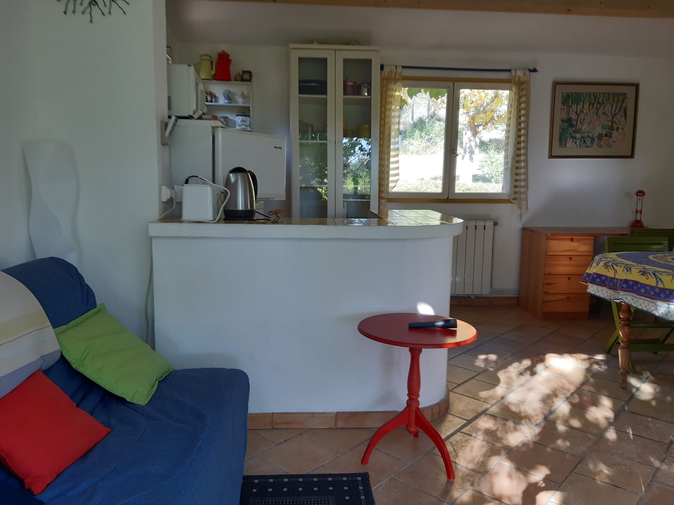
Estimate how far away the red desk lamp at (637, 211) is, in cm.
470.4
